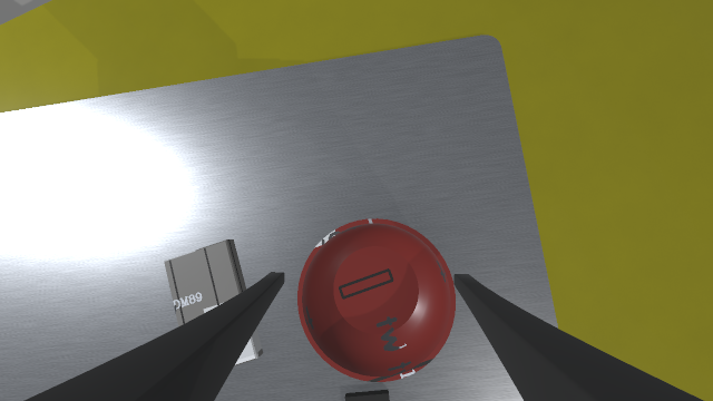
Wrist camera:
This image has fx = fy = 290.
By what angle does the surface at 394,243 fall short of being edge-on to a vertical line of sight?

50 deg

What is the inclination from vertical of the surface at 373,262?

90 deg

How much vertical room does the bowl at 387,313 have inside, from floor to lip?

2.4cm

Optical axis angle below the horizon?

81 deg

